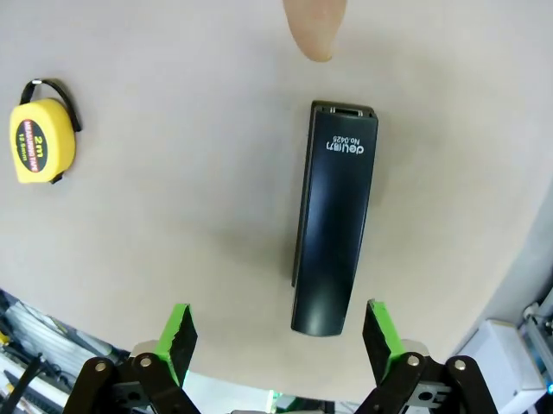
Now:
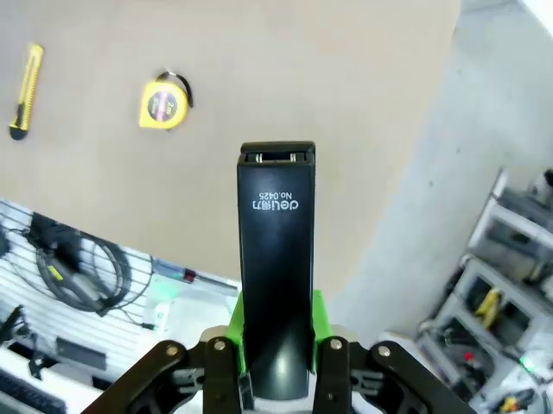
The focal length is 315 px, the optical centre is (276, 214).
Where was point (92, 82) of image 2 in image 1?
out of view
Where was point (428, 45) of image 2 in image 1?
out of view
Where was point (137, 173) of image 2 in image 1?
[58, 245]
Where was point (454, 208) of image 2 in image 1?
out of view
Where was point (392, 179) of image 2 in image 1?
[527, 213]
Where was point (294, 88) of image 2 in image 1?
[265, 30]
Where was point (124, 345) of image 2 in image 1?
hidden
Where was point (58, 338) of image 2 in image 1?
hidden
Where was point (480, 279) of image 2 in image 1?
out of view
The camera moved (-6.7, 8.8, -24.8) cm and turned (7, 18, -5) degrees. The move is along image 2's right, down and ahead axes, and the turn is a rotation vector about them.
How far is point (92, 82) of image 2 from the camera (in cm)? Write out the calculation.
Match in image 1: out of view, so can't triangulate
Estimated depth ≈ 35.1 cm
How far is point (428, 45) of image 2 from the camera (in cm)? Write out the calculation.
Match in image 1: out of view, so can't triangulate
Estimated depth ≈ 39.0 cm
